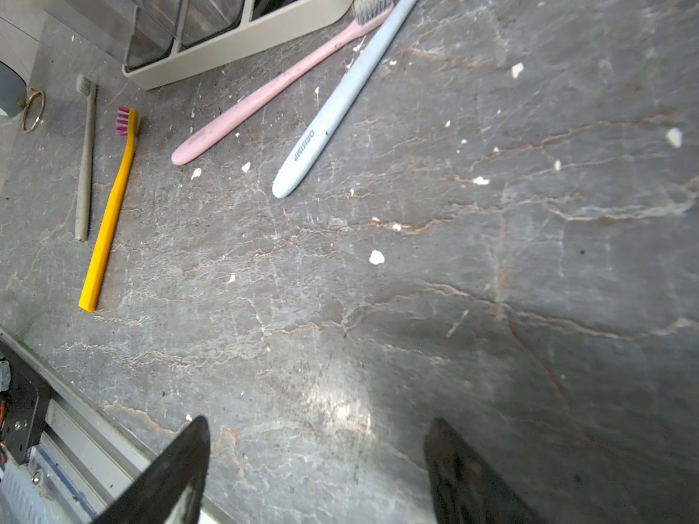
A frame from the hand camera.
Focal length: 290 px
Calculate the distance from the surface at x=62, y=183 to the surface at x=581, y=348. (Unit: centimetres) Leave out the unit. 48.6
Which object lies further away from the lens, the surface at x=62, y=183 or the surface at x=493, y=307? surface at x=62, y=183
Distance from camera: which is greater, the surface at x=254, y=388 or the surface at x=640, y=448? surface at x=254, y=388
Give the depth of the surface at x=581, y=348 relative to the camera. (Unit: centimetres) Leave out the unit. 11.4
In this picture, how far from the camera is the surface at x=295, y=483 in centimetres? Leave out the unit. 14.9
